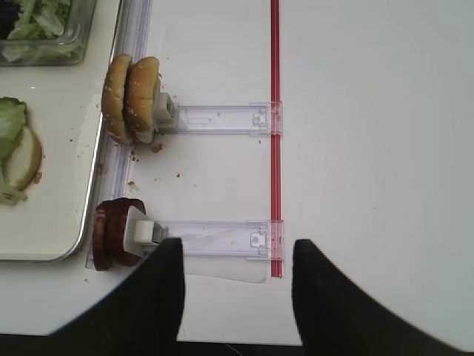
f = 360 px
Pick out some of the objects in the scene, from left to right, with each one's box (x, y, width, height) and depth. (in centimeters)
1. clear plastic container: [0, 0, 96, 66], 41.7 cm
2. green lettuce: [0, 97, 27, 108], 39.0 cm
3. metal tray: [0, 0, 131, 263], 41.9 cm
4. green lettuce: [2, 0, 81, 63], 43.3 cm
5. hamburger bun: [4, 125, 38, 66], 37.9 cm
6. hamburger bun: [101, 53, 33, 92], 31.4 cm
7. clear plastic dispenser rail: [123, 206, 160, 54], 35.5 cm
8. hamburger bun: [124, 56, 37, 87], 32.1 cm
9. clear plastic dispenser rail: [160, 102, 121, 33], 40.1 cm

